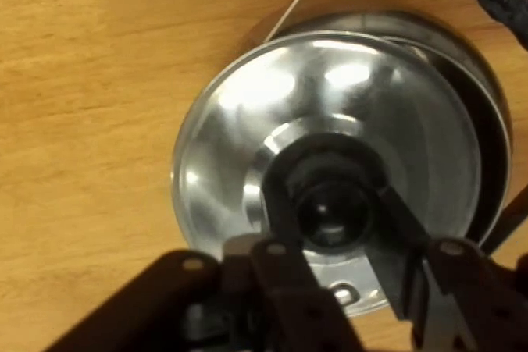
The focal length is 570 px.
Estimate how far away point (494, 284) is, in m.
0.109
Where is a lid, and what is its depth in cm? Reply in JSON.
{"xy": [338, 83], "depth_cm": 16.9}
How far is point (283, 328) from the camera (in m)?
0.092
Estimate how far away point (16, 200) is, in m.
0.280
